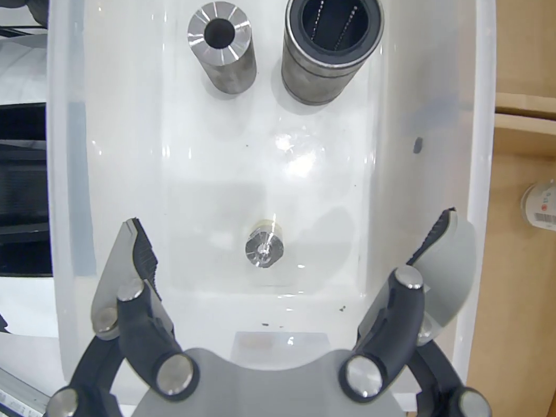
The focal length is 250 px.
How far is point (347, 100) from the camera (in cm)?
20.1
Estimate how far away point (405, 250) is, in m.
0.167
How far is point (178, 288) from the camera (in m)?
0.216
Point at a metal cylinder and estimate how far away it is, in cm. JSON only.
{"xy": [220, 32], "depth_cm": 15.2}
